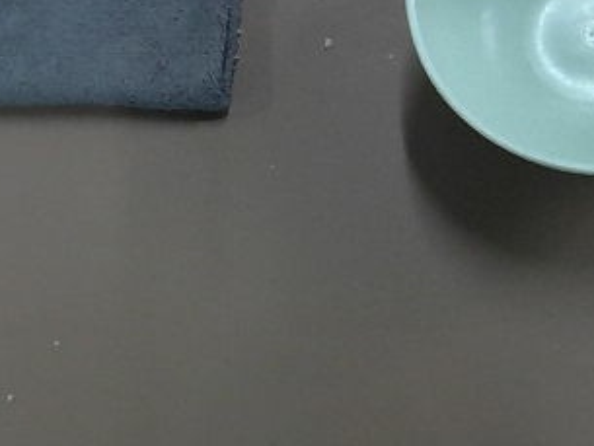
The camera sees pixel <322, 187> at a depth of 0.359m.
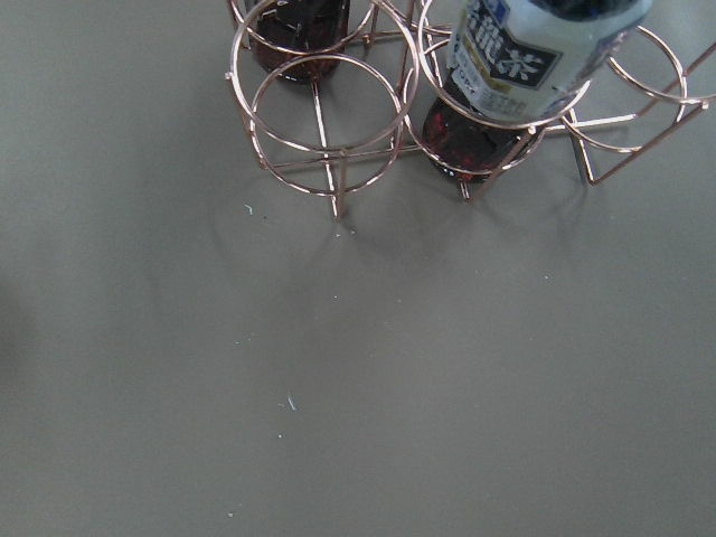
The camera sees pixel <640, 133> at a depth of 0.375m.
